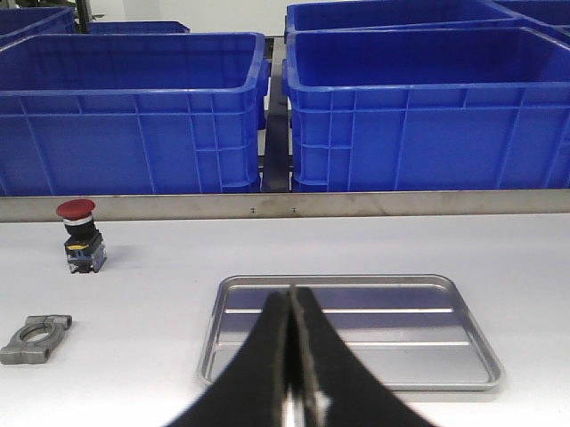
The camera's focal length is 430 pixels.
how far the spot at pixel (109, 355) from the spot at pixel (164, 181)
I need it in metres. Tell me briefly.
It comes to 0.268 m.

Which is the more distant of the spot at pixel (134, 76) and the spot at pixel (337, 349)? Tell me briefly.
The spot at pixel (134, 76), I'd say.

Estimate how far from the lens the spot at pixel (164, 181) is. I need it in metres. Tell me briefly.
It's about 0.584 m away.

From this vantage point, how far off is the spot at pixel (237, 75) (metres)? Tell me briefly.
Somewhere near 0.783 m.

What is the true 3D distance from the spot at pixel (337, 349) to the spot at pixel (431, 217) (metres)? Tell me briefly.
~0.531 m

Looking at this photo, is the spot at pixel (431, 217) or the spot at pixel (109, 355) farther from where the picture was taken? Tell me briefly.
Farther: the spot at pixel (431, 217)

